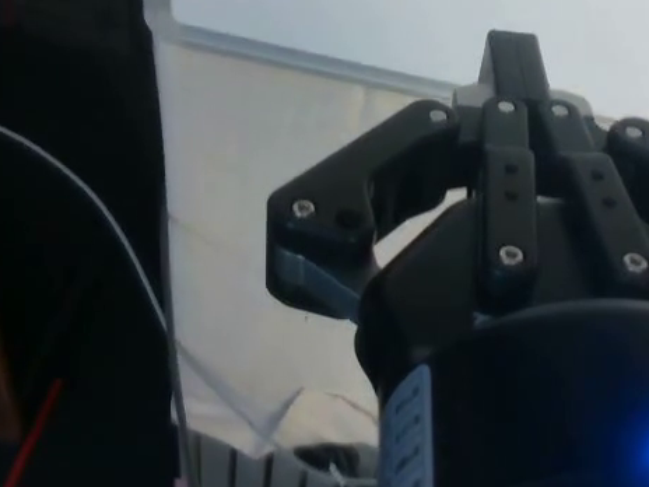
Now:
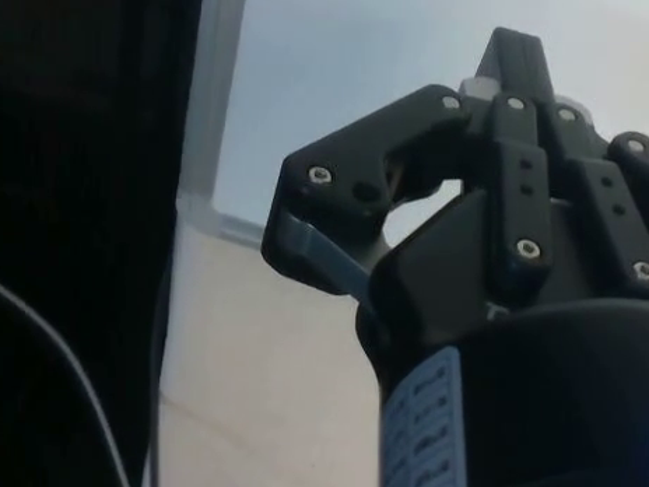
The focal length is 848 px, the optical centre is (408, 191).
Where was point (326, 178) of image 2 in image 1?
moved
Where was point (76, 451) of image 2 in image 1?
[129, 332]
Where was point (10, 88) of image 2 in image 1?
[43, 33]
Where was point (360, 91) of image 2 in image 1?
out of view
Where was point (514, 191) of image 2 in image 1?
moved
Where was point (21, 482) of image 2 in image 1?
[84, 359]
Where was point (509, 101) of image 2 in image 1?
moved
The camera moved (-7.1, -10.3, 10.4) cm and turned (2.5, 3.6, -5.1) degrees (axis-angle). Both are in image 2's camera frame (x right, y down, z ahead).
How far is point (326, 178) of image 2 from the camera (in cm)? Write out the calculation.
Same point in image 1: it moved, so can't triangulate
Estimated depth ≈ 16.3 cm
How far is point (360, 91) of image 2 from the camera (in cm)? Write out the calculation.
Same point in image 1: out of view, so can't triangulate
Estimated depth ≈ 37.0 cm
